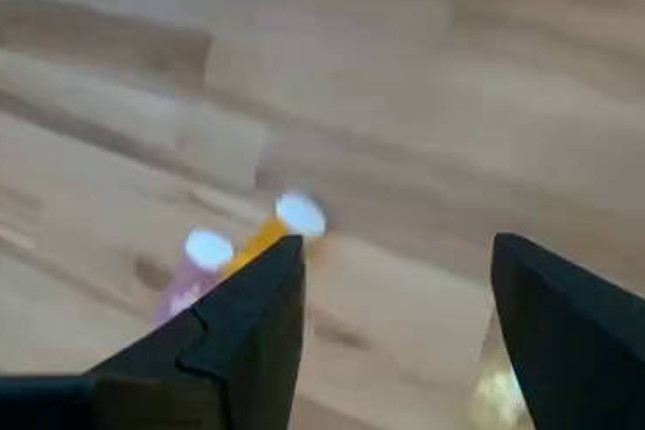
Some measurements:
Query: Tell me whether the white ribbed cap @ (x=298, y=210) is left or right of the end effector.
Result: left
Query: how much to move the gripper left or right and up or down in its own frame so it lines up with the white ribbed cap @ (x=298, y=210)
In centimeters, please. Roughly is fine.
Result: left 4 and down 7
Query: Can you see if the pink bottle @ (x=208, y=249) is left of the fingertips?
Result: yep
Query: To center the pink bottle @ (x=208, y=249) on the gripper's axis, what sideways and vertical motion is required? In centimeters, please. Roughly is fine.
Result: left 9 and down 10
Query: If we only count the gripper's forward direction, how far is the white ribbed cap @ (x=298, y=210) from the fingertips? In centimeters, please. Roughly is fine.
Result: 17
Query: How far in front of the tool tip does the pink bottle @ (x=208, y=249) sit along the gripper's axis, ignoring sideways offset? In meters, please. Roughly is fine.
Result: 0.19
